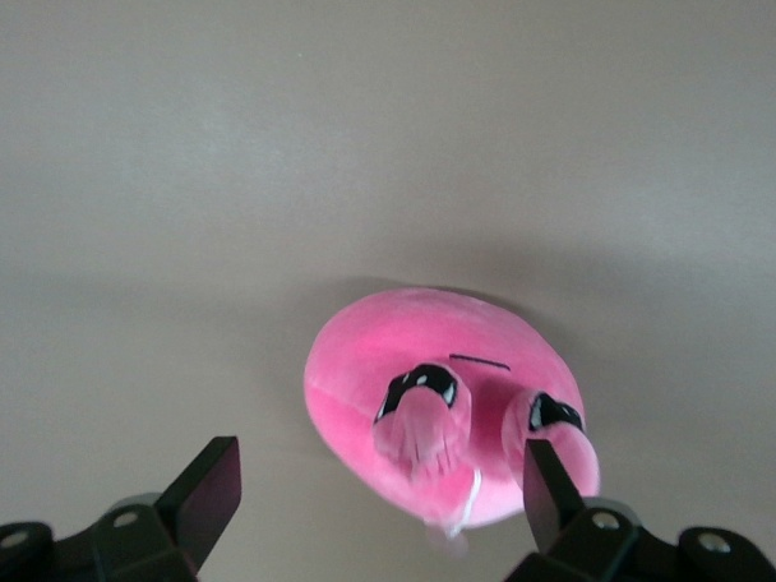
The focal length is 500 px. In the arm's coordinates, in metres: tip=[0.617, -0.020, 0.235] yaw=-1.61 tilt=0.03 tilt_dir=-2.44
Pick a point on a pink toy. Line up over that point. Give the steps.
Pink toy: pixel (429, 384)
Spot straight below the gripper: (388, 391)
Offset right in the picture: about 0.020 m
Offset up in the picture: about 0.005 m
Picture right, in the arm's axes = (cos(yaw), sin(yaw)) = (cos(-1.61), sin(-1.61)) = (-0.039, -0.999)
Picture up, in the arm's axes = (-sin(yaw), cos(yaw)) = (0.999, -0.039)
Move = offset right * picture right + offset up * picture up = 0.020 * (-0.039, -0.999) + 0.005 * (0.999, -0.039) = (0.004, -0.020) m
New position = tip + move = (0.617, -0.020) + (0.004, -0.020) = (0.621, -0.040) m
Length of the move = sqrt(0.004^2 + (-0.020)^2) = 0.02040 m
Lined up to begin with (within 0.02 m)? 0.02040 >= 0.02, so no
